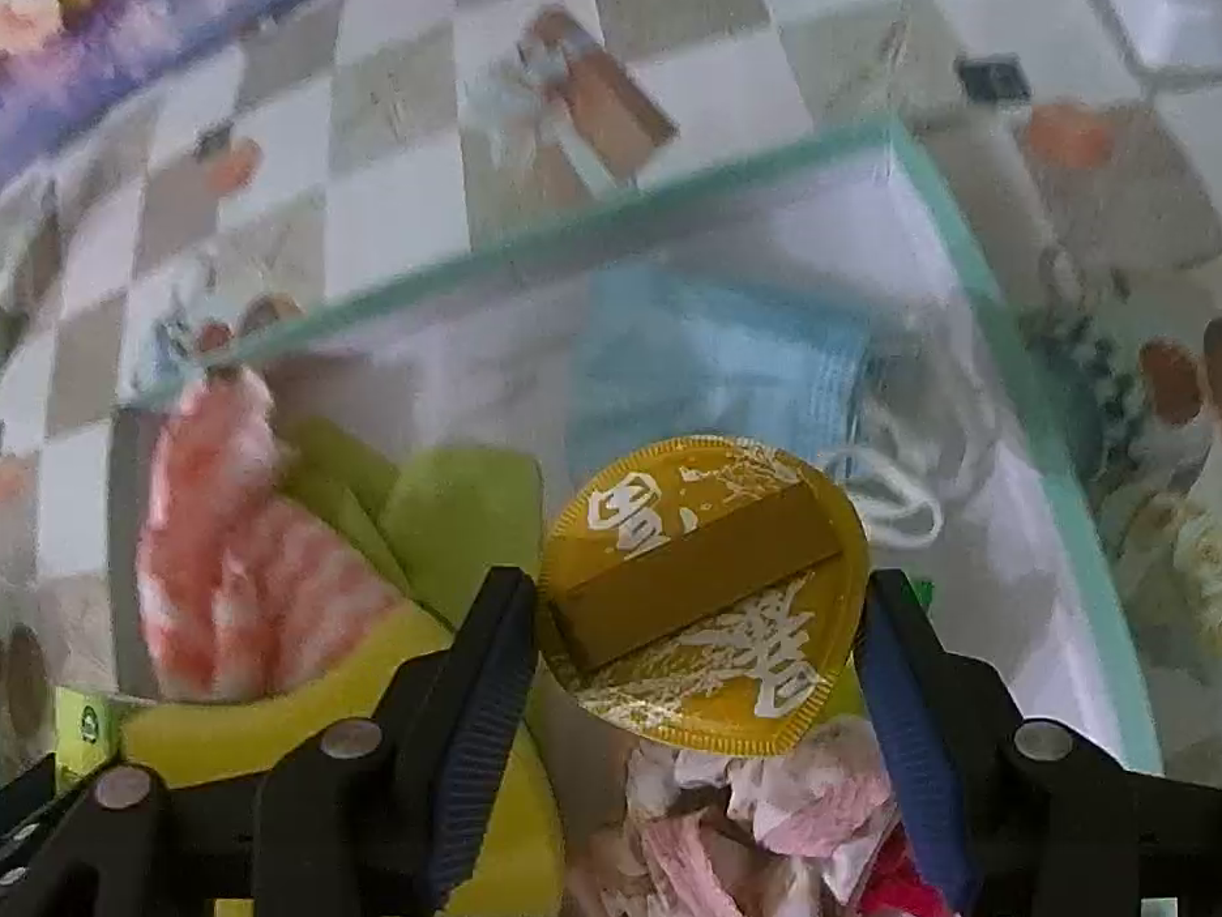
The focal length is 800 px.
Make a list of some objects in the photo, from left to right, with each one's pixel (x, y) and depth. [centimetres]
pink striped cloth: [244, 592], 18.8 cm
green cloth: [452, 515], 23.3 cm
blue face mask: [661, 353], 21.6 cm

